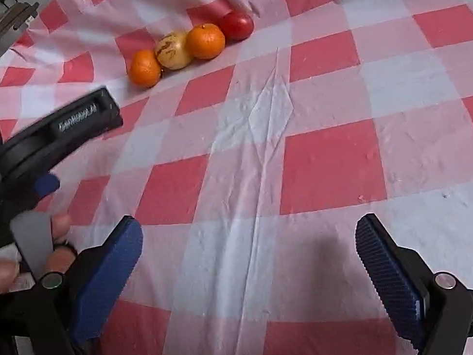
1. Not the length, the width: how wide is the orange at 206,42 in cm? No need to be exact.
4
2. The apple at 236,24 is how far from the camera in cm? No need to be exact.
30
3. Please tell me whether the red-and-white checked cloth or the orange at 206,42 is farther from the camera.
orange
